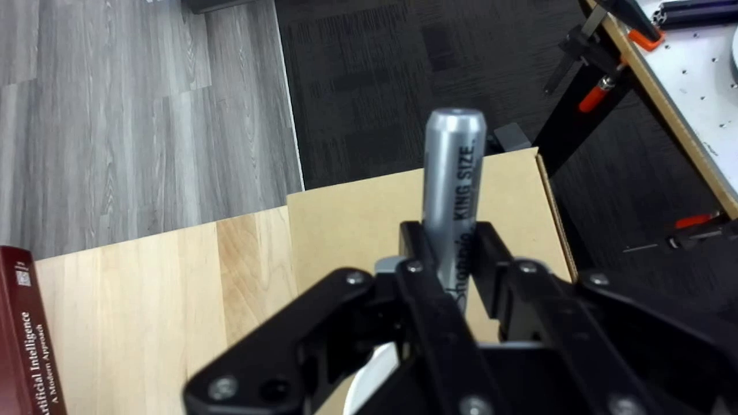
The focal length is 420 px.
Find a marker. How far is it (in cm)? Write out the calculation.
Position in the image: (455, 173)
Opposite edges: (423, 208), (477, 211)
Apparent size = sqrt((477 - 423)**2 + (211 - 208)**2) = 54 px
Actual size ~ 2.0 cm
Depth = focal length * actual size / apparent size = 420 * 2.0 / 54 = 15.6 cm
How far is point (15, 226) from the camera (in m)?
1.411
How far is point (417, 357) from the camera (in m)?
0.090
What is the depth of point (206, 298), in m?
0.422
